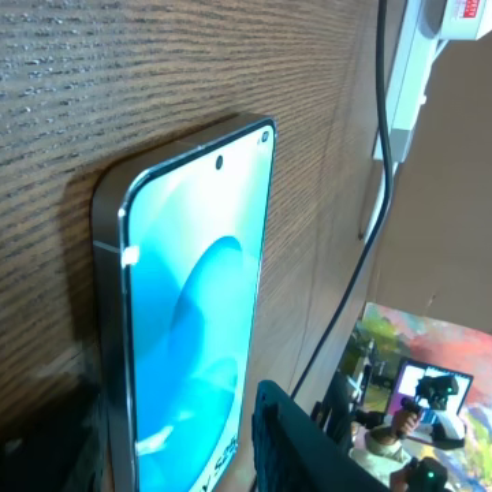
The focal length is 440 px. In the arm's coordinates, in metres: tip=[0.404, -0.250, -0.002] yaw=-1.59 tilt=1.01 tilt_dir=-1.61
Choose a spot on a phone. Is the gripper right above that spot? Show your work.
Phone: pixel (182, 197)
Spot straight below the gripper: (147, 388)
Error right in the image ≈ 0.012 m
Error up in the image ≈ 0.041 m
Image right, in the arm's axes = (cos(yaw), sin(yaw)) = (cos(-1.59), sin(-1.59)) = (-0.019, -1.000)
Image up, in the arm's axes = (-sin(yaw), cos(yaw)) = (1.000, -0.019)
Move = error right · image right + error up · image up = 0.012 · (-0.019, -1.000) + 0.041 · (1.000, -0.019) = (0.041, -0.013) m
Target = tip + move = (0.404, -0.250) + (0.041, -0.013) = (0.445, -0.263) m
Distance to move = √(0.041² + (-0.013)²) = 0.043 m
Lined up (within 0.02 m)? 0.043 ≥ 0.02, so no
